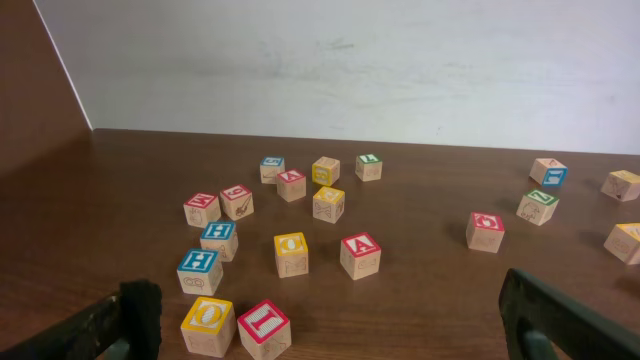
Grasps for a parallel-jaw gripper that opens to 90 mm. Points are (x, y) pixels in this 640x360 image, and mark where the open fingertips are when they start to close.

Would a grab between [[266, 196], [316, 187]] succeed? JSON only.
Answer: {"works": true}

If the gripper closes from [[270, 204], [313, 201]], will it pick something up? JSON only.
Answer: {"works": false, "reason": "slips"}

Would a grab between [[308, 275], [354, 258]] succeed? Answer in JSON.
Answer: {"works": false, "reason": "finger_hits_object"}

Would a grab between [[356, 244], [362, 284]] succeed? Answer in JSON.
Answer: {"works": true}

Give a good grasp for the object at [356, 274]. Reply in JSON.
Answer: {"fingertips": [[332, 245], [395, 275]]}

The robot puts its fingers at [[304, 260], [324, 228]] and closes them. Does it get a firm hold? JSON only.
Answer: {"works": false, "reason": "finger_hits_object"}

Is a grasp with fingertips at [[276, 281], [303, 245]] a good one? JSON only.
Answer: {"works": true}

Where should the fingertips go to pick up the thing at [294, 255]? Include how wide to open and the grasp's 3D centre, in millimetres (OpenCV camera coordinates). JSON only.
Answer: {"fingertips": [[266, 266], [315, 257]], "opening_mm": 52, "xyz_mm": [-30, 83, 335]}

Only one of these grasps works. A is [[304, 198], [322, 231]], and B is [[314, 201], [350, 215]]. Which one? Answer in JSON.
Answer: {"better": "B", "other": "slips"}

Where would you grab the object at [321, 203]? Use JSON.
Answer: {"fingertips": [[310, 205], [348, 217]]}

